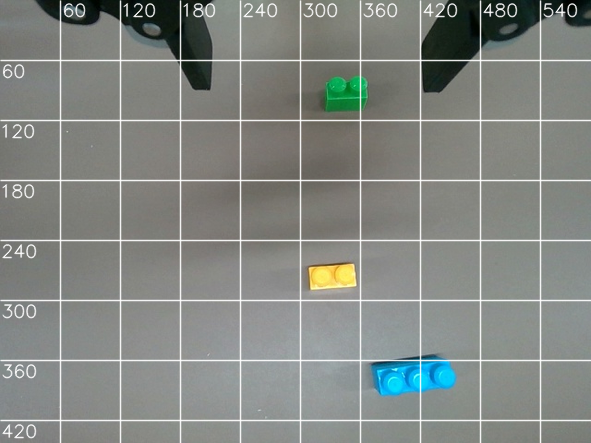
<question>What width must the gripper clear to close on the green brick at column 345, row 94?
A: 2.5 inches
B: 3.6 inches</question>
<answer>A</answer>
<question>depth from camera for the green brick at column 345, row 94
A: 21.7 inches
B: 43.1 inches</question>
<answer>A</answer>
